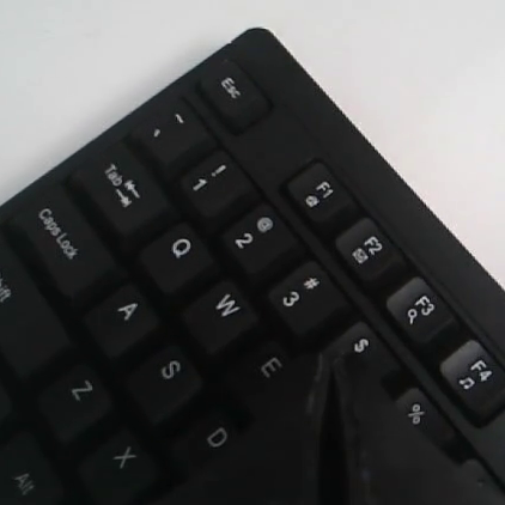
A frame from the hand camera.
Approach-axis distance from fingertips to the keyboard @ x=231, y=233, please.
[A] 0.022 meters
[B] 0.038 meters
[B]
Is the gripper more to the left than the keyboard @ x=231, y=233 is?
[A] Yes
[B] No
[B]
